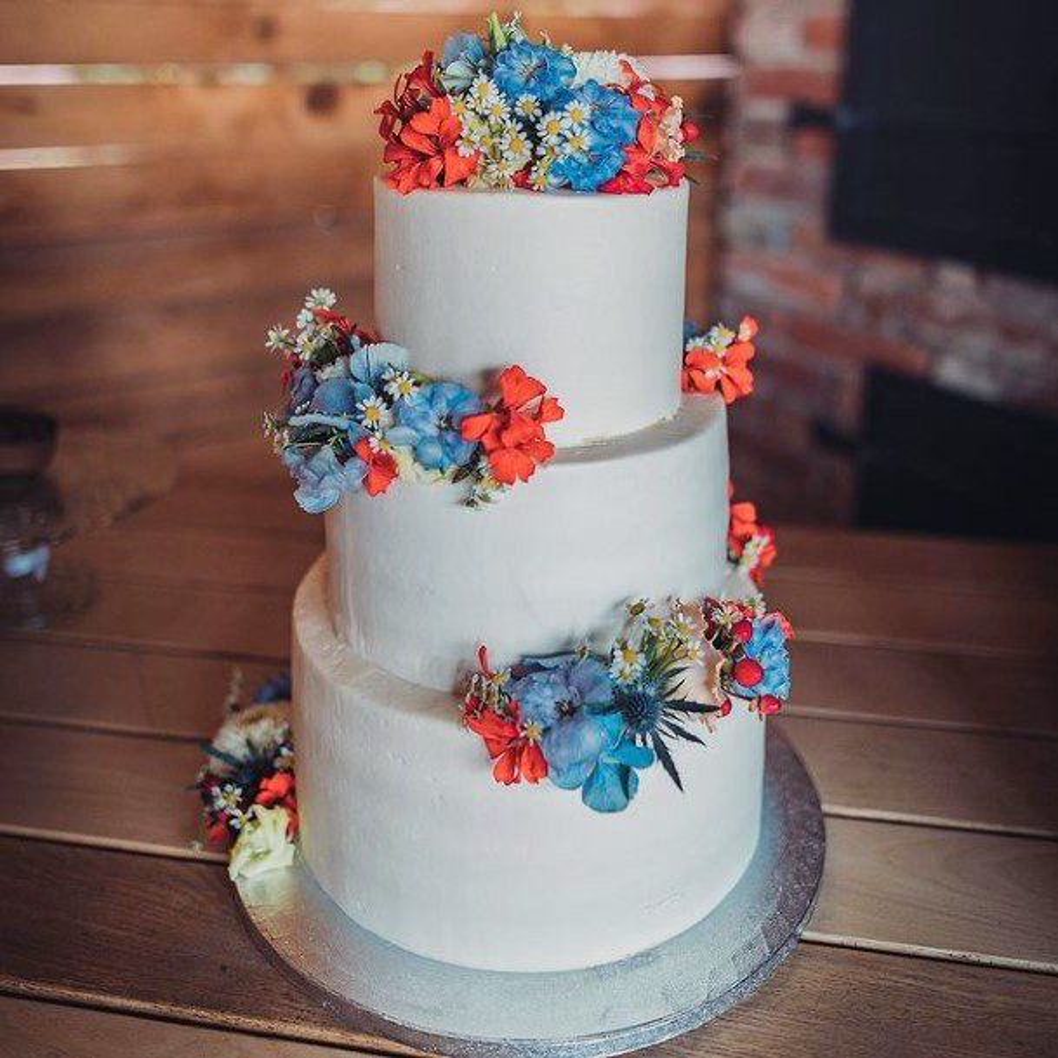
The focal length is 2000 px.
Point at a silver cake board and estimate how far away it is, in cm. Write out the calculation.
Location: (570, 994)
Edge pixels: (315, 994), (810, 911)
Size in pixels = √((810 - 315)² + (994 - 911)²) = 502 px
Actual size ≈ 26.5 cm
Distance from the camera = focal length × actual size / size in pixels = 2000 × 26.5 / 502 = 105.6 cm
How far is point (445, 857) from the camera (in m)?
1.048
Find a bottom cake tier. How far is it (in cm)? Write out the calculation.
Location: (495, 836)
Edge pixels: (297, 763), (728, 892)
Size in pixels = √((728 - 297)² + (892 - 763)²) = 450 px
Actual size ≈ 23.8 cm
Distance from the camera = focal length × actual size / size in pixels = 2000 × 23.8 / 450 = 105.8 cm
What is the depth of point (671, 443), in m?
1.029
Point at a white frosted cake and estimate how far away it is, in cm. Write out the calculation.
Location: (527, 537)
Edge pixels: (513, 23), (534, 968)
Size in pixels = √((534 - 513)² + (968 - 23)²) = 945 px
Actual size ≈ 48.3 cm
Distance from the camera = focal length × actual size / size in pixels = 2000 × 48.3 / 945 = 102.2 cm
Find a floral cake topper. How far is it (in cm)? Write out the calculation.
Location: (532, 119)
Edge pixels: (376, 112), (695, 129)
Size in pixels = √((695 - 376)² + (129 - 112)²) = 319 px
Actual size ≈ 15.7 cm
Distance from the camera = focal length × actual size / size in pixels = 2000 × 15.7 / 319 = 98.4 cm
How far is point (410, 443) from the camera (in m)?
0.989
